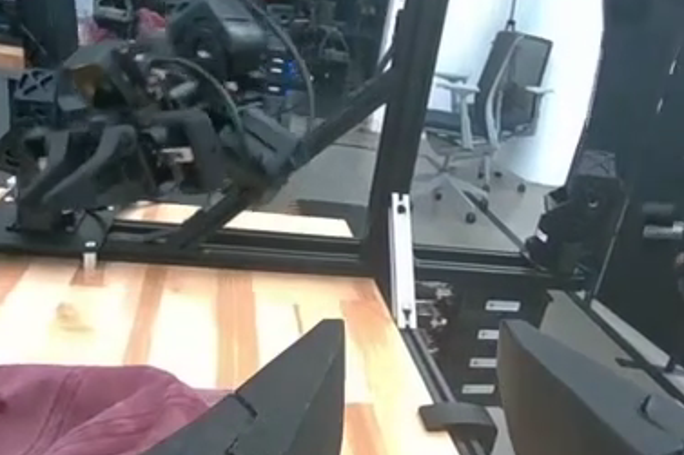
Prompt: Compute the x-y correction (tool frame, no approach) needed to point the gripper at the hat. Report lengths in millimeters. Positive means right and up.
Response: -222, -151

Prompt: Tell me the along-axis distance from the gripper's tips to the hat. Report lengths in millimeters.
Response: 187

